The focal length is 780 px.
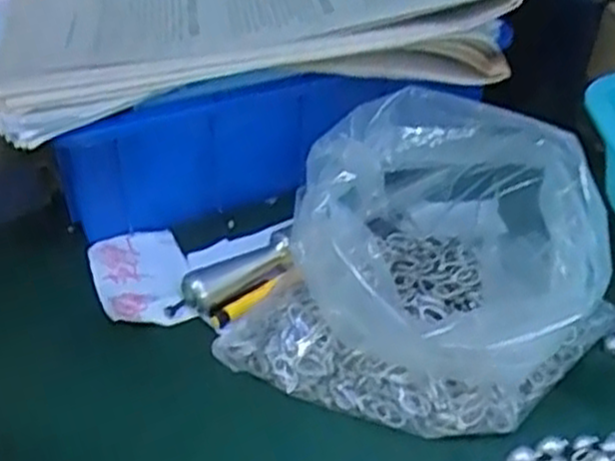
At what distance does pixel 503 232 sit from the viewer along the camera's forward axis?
0.388 m

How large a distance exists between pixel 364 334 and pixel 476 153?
0.111m

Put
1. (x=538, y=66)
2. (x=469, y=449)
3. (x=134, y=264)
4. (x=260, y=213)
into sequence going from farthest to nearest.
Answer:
(x=538, y=66) → (x=260, y=213) → (x=134, y=264) → (x=469, y=449)

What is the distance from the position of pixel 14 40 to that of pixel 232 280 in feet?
0.765

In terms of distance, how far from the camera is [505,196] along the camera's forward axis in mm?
385

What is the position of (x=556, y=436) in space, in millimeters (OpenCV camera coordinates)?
(111, 92, 354)

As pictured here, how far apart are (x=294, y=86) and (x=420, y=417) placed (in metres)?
0.192

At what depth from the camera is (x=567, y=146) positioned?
1.152 ft

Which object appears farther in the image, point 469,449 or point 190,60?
point 190,60

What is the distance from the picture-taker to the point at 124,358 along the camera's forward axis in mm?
398

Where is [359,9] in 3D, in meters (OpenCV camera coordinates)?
(0.028, -0.117, 0.416)

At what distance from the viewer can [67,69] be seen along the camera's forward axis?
41.3cm

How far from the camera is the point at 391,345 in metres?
0.361

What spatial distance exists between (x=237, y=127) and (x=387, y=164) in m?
0.092

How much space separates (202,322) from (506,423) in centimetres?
15.8

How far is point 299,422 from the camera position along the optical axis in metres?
0.367

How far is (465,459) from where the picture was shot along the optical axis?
1.128ft

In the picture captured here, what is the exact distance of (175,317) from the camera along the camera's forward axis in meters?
0.410

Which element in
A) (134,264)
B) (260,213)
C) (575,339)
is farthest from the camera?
(260,213)

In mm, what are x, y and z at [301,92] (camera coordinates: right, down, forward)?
(-4, -78, 438)

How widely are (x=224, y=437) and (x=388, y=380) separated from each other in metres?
0.083

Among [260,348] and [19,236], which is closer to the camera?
[260,348]

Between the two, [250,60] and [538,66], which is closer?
[250,60]
